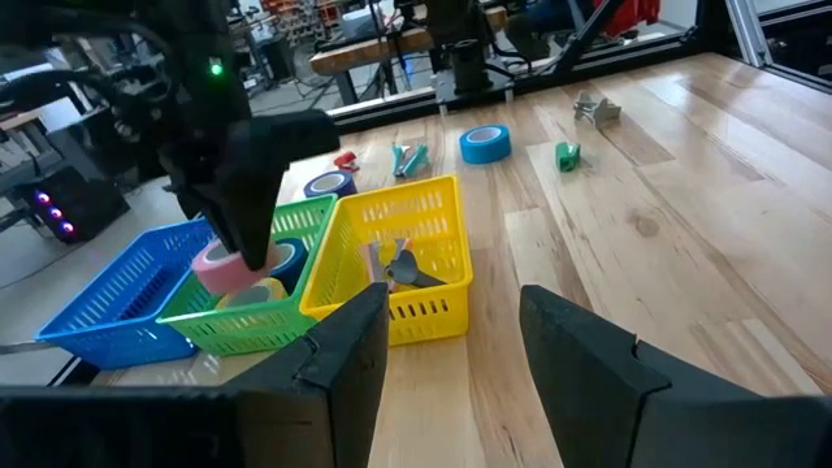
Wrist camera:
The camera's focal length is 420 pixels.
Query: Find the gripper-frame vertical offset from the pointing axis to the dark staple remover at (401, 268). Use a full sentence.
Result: The gripper's vertical error to the dark staple remover at (401, 268), expressed in its own frame, is 7.2 cm down.
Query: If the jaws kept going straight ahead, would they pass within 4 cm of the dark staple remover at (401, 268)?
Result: No.
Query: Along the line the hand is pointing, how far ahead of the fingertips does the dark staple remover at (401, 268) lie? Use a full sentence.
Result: Only counting the approach direction, the dark staple remover at (401, 268) is forward of the fingertip plane by 18.6 cm.
